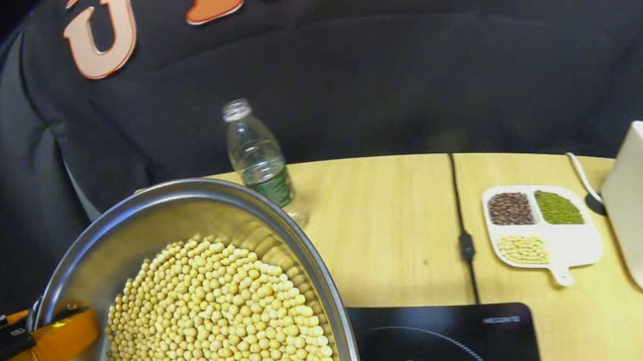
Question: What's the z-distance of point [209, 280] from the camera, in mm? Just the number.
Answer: 208

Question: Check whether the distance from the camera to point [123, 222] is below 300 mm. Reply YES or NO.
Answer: YES

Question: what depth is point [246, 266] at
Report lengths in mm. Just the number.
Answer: 208

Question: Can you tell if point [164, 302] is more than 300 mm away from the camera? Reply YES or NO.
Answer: NO

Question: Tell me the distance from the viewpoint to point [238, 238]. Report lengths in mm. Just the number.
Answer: 210

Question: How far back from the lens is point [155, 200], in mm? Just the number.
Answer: 199

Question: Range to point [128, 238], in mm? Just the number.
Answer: 208

